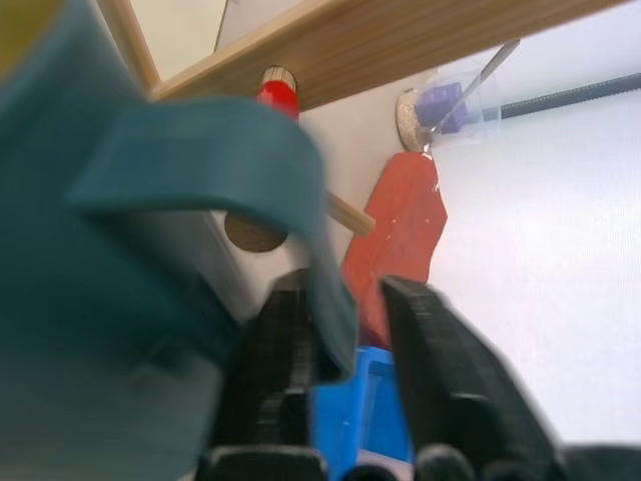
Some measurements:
(1) Estimate the distance between the camera and the point at x=557, y=190. [inches]
Solution: 28.2 inches
(2) The point at x=536, y=298 further away than the point at x=37, y=172? Reply YES or NO.
Solution: YES
(3) Need to know if the point at x=497, y=365 is further from the camera than the point at x=393, y=150. Reply YES or NO.
Solution: NO
